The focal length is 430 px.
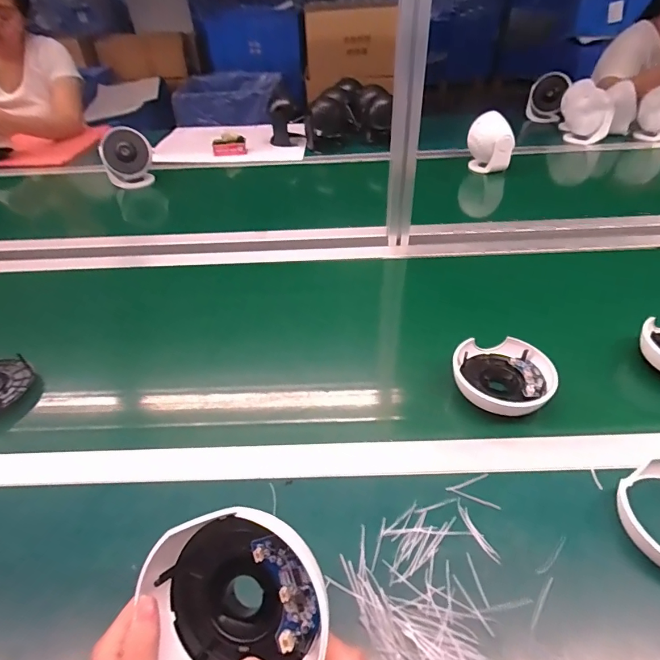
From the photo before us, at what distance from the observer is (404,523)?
0.41 meters

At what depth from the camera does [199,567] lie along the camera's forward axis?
0.923 ft

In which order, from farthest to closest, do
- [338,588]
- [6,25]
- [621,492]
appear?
1. [6,25]
2. [621,492]
3. [338,588]

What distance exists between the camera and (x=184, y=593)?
0.917 feet

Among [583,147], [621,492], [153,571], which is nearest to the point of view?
[153,571]

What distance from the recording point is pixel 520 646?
0.34m

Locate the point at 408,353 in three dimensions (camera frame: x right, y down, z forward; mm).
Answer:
(207, 61, 1121)

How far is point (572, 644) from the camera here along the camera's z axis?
339 mm

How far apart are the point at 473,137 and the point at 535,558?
101.3 cm

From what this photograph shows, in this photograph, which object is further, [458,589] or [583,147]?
[583,147]

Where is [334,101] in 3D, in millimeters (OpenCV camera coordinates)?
(13, -671, 1249)

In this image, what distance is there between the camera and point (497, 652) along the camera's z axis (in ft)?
1.09

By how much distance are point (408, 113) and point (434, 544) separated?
621mm

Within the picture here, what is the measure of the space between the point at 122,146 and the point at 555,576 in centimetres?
128.2

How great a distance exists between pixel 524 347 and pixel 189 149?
1137mm

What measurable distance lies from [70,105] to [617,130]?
199.2cm

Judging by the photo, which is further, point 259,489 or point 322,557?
point 259,489

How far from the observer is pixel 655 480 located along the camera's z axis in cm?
43.3

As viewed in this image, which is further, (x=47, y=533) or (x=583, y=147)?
(x=583, y=147)

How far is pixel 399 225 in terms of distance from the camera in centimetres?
80.3

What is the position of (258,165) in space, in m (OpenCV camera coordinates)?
(-0.232, -0.536, 1.386)

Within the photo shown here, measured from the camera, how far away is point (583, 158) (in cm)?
129.9

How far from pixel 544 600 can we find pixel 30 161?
6.324 feet
